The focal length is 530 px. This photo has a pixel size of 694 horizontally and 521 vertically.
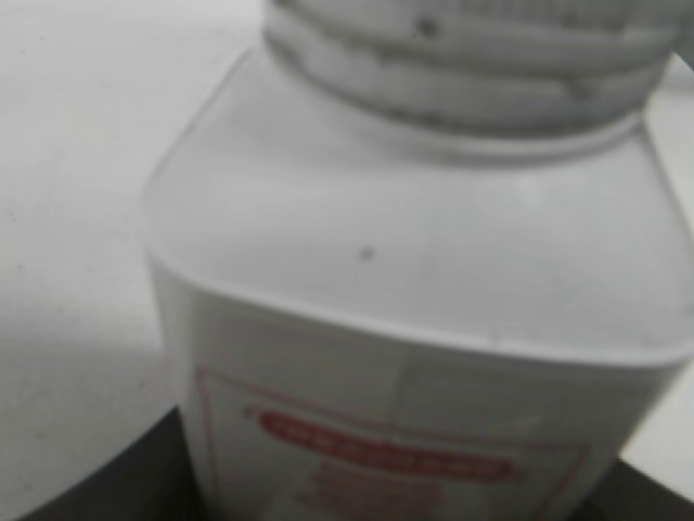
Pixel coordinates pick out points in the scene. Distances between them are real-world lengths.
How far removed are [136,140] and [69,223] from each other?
0.057m

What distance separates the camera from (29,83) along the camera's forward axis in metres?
0.260

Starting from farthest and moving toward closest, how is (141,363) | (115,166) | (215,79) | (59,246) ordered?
(215,79) → (115,166) → (59,246) → (141,363)

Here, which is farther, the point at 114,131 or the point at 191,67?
the point at 191,67

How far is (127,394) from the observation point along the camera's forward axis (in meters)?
0.139

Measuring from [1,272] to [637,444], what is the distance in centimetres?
18.9

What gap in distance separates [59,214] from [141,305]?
0.185ft

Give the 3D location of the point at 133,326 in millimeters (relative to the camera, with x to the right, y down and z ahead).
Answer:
(-62, 24, 155)

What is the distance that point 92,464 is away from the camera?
0.125 m

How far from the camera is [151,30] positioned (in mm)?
322

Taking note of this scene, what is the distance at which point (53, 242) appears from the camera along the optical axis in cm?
17.9

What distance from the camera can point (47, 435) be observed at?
0.128 meters

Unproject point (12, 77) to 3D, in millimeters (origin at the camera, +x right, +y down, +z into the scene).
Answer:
(-163, -80, 262)

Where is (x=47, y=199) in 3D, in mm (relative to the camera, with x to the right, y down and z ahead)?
(-109, -16, 195)

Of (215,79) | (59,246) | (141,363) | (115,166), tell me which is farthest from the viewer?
(215,79)

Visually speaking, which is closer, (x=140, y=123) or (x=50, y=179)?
(x=50, y=179)

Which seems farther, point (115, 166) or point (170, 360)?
point (115, 166)

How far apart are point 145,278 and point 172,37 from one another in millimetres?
202

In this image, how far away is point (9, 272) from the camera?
0.167m

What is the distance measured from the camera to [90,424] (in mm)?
131

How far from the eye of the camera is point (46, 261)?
0.172 meters

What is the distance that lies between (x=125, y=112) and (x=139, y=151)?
0.035 meters

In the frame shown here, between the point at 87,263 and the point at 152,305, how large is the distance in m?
0.029
